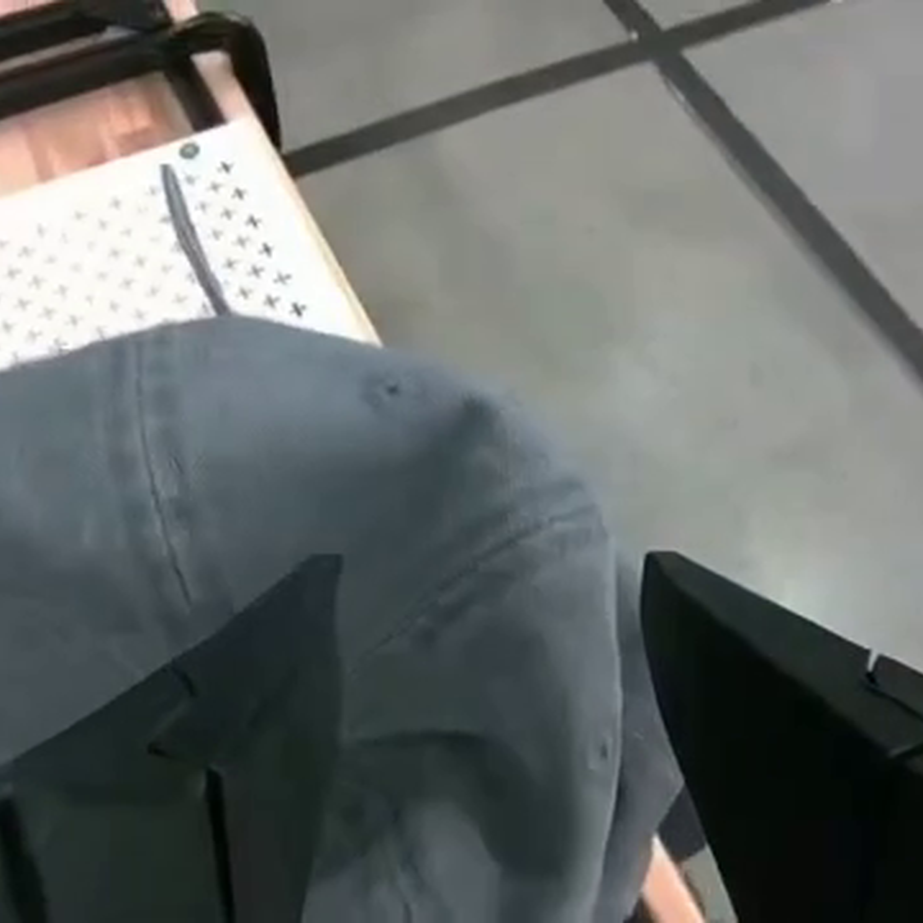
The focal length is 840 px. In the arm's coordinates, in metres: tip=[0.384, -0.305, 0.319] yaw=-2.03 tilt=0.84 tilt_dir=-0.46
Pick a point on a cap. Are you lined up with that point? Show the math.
Cap: pixel (60, 526)
Where the gripper would land if lowered vertically: (461, 769)
Gap right in the picture ≈ -0.081 m
Gap up in the picture ≈ 0.027 m
Picture right, in the arm's axes = (cos(yaw), sin(yaw)) = (cos(-2.03), sin(-2.03)) = (-0.443, -0.896)
Picture up, in the arm's axes = (-sin(yaw), cos(yaw)) = (0.896, -0.443)
Move = gap right * picture right + gap up * picture up = -0.081 * (-0.443, -0.896) + 0.027 * (0.896, -0.443) = (0.060, 0.061) m
Target = tip + move = (0.384, -0.305) + (0.060, 0.061) = (0.444, -0.244) m
Distance to move = sqrt(0.060^2 + 0.061^2) = 0.086 m
Lined up (within 0.02 m)? 0.086 >= 0.02, so no
